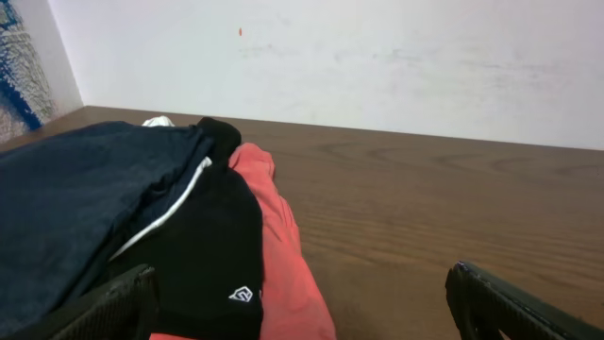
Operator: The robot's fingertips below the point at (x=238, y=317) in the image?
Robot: No.
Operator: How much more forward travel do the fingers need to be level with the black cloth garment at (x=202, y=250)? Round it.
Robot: 16 centimetres.
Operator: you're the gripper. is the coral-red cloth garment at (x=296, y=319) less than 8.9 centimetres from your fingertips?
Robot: No.
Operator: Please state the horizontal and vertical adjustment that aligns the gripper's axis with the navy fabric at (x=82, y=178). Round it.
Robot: The alignment correction needed for the navy fabric at (x=82, y=178) in gripper coordinates is 26 centimetres to the left and 9 centimetres down.
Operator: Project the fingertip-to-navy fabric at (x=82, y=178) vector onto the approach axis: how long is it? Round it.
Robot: 24 centimetres.
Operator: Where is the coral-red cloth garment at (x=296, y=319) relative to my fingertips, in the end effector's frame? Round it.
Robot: Left 1 centimetre, down 14 centimetres and forward 10 centimetres.
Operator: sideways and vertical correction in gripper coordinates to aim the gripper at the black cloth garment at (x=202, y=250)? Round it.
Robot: In the gripper's frame, pointing the fingers straight at the black cloth garment at (x=202, y=250) calls for a shift of 10 centimetres to the left and 13 centimetres down.
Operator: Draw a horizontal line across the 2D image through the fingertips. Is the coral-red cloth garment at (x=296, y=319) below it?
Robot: Yes.
